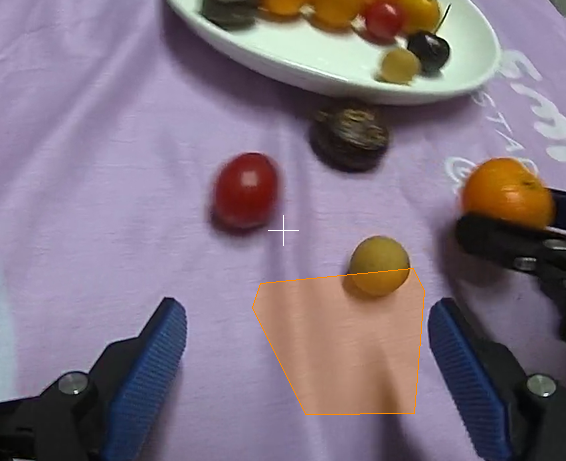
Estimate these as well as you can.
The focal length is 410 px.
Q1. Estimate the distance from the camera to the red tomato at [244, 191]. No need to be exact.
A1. 16cm

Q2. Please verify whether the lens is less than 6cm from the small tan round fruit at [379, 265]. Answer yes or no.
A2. no

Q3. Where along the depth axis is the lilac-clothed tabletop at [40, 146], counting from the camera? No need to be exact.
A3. 17cm

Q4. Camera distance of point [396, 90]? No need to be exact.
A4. 19cm

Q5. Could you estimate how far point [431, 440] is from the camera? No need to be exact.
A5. 13cm

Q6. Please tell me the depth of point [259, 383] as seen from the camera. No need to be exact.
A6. 14cm

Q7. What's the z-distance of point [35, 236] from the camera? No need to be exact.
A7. 15cm

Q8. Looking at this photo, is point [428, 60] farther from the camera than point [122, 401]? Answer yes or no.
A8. yes

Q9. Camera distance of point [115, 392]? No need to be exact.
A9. 8cm

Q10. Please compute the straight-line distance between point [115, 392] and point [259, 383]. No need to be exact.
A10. 7cm

